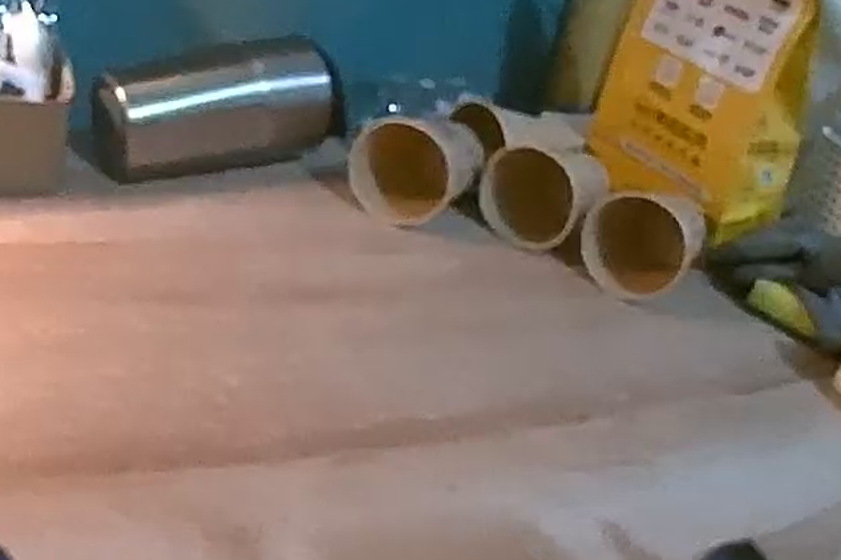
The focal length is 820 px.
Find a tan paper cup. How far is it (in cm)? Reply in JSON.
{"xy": [407, 167], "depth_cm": 55.1}
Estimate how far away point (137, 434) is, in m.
0.326
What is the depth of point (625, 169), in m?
0.616
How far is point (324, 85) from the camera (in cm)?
54.2
